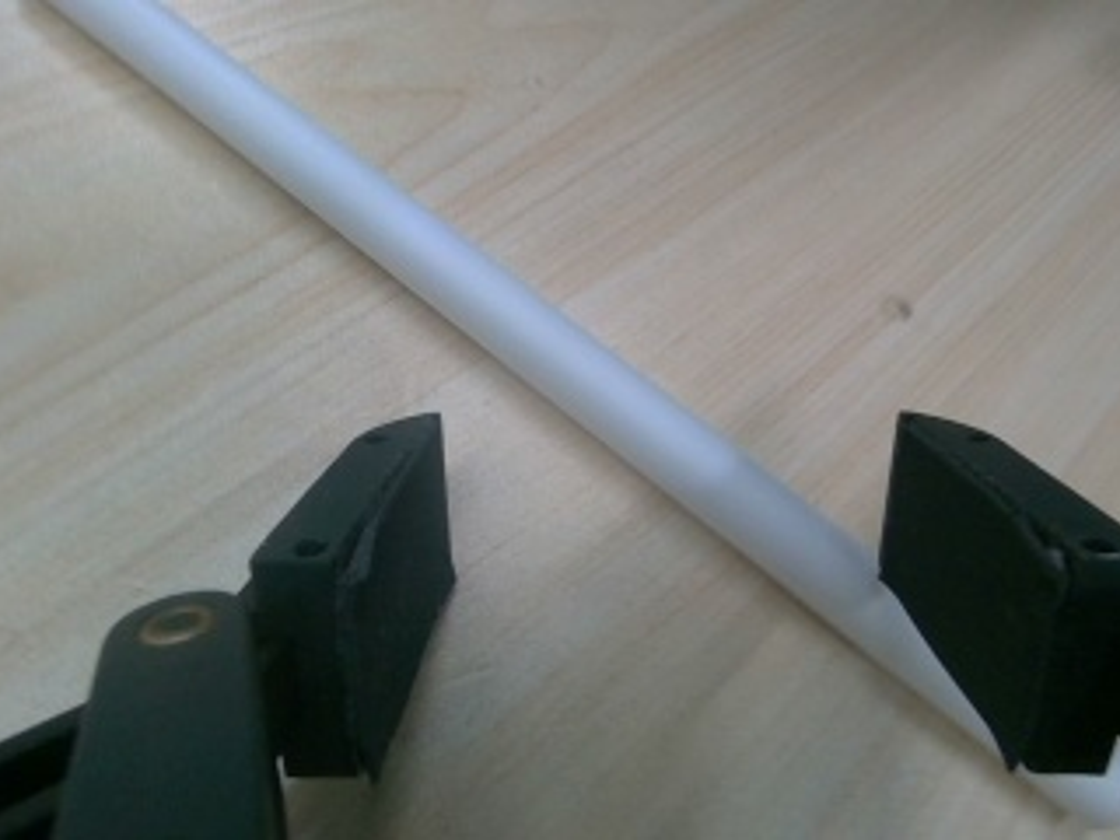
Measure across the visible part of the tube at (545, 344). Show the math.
Physical size ≈ 1.2 cm
Opposite edges: (520, 376), (566, 319)
Size in the image = √((566 - 520)² + (376 - 319)²) = 73 px
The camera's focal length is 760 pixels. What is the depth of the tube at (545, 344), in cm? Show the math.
Distance = focal length · physical size / size in the image = 760 · 1.2 / 73 = 12.5 cm
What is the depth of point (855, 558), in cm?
11.5
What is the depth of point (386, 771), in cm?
9.6
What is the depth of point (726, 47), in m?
0.173
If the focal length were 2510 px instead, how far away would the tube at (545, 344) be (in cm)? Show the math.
Distance = focal length · physical size / size in the image = 2510 · 1.2 / 73 = 41.3 cm
